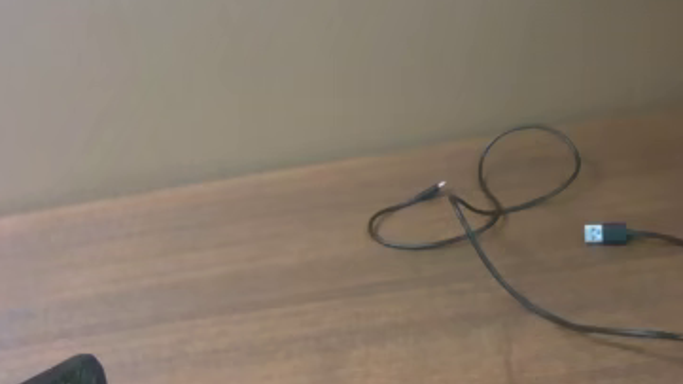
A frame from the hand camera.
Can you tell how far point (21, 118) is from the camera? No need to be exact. 65 cm
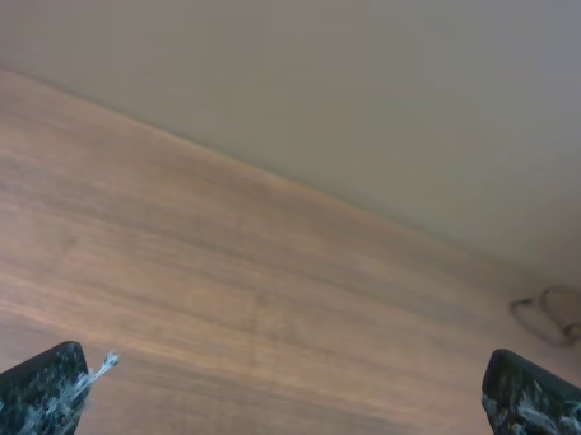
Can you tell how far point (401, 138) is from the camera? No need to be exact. 63 cm
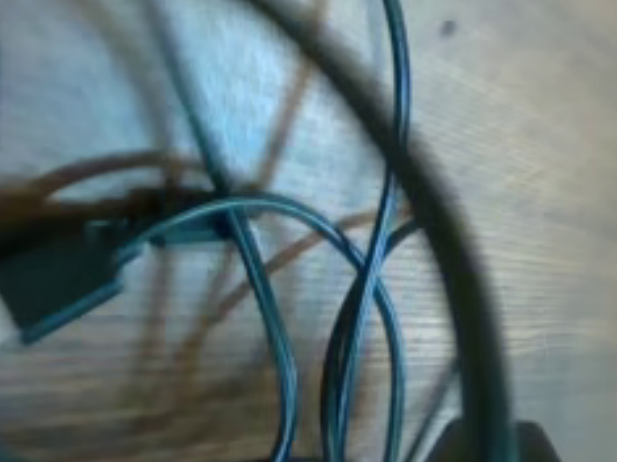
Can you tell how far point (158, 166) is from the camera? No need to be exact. 17 cm
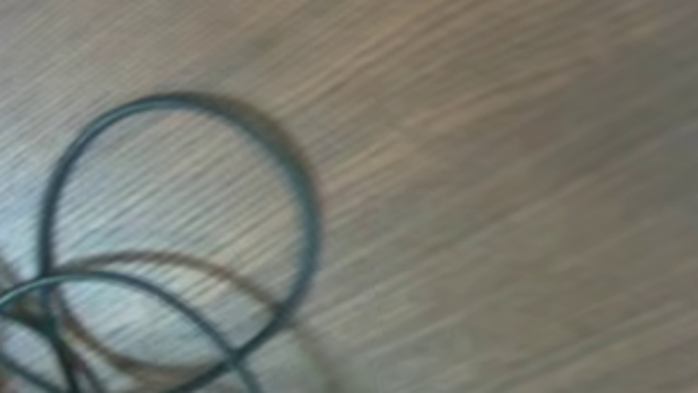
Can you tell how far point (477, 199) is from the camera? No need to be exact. 20 cm
